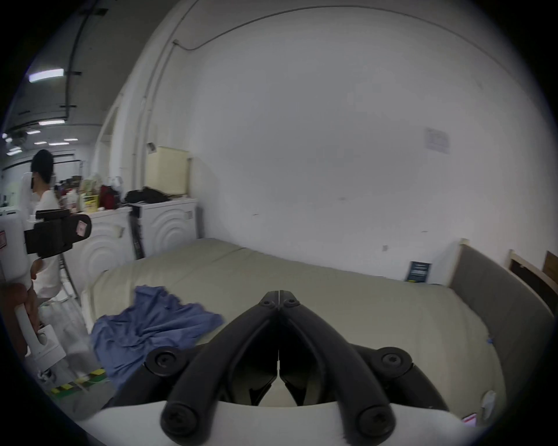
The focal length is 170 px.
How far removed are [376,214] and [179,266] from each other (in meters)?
1.264

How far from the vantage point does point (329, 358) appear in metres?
0.047

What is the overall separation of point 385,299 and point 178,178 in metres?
1.884

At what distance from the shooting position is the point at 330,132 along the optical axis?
0.971 meters

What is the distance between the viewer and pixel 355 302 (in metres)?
0.678

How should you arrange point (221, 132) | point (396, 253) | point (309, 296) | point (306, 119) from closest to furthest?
1. point (309, 296)
2. point (396, 253)
3. point (306, 119)
4. point (221, 132)

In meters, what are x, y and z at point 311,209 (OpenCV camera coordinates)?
(0.224, -0.097, 1.115)

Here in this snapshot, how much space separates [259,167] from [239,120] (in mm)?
495

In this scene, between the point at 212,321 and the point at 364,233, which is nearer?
the point at 212,321

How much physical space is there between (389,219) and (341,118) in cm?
74.2

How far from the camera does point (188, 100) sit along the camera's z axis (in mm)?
1445

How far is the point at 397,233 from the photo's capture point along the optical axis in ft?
2.959

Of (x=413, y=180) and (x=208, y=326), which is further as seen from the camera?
(x=413, y=180)

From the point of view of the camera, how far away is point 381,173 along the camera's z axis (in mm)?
890

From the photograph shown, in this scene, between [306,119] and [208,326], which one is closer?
[208,326]

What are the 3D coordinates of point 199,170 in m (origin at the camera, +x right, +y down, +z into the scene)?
(-0.815, -0.542, 1.506)

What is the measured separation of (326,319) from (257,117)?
4.661 feet

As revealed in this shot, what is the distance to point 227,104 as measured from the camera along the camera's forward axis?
1247 millimetres

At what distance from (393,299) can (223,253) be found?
111.0 centimetres

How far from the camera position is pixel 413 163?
78.4cm

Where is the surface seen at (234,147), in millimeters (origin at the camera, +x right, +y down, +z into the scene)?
(-377, -652, 1283)

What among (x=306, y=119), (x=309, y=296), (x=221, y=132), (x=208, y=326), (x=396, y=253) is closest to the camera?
(x=208, y=326)

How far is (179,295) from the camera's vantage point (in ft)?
2.012
